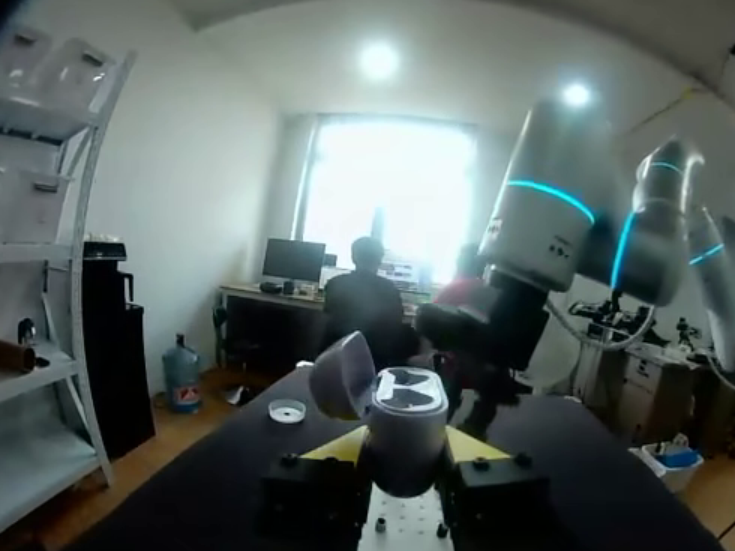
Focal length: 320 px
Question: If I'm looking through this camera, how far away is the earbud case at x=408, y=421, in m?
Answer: 0.087 metres

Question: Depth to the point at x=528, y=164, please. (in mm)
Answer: 245 millimetres

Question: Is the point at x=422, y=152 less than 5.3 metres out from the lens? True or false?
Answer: true

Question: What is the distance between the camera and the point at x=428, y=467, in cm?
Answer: 9.0 centimetres

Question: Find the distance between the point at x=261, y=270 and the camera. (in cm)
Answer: 291.4 centimetres

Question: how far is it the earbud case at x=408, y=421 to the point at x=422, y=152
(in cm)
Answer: 292.4 centimetres

